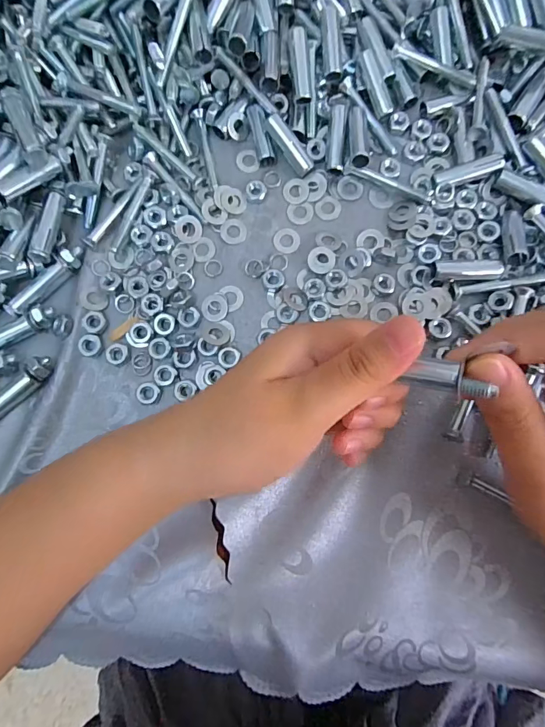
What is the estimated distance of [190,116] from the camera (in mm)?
275

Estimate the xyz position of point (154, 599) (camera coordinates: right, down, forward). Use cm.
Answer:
(-6.5, 12.9, 23.3)

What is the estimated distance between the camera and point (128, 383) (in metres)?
0.253

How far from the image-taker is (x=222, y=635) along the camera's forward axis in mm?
232

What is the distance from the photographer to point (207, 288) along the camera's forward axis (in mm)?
262

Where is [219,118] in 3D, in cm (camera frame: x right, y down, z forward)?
(-3.4, -15.5, 27.1)

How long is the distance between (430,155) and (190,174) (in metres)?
0.153

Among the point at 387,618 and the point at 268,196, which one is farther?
the point at 268,196

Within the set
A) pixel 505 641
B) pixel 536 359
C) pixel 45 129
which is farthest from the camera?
pixel 45 129

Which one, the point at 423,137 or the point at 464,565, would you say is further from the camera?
the point at 423,137

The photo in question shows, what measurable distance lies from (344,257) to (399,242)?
3.7cm

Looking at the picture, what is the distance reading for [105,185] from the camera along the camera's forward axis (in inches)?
10.53

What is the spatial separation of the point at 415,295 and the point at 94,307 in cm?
19.2

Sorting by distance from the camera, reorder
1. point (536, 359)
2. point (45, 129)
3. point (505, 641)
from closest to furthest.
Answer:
point (536, 359)
point (505, 641)
point (45, 129)

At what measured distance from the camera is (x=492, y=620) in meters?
0.229

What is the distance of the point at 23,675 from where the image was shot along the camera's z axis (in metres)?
0.929

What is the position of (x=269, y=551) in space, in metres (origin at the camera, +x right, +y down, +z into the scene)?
(-0.002, 0.104, 0.236)

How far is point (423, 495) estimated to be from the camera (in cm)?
24.0

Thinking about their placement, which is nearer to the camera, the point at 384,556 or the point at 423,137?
the point at 384,556

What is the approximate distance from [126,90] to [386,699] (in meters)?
0.477

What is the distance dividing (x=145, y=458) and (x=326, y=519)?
119 millimetres

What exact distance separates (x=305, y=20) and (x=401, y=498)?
11.98 inches

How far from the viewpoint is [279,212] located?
27.0 cm
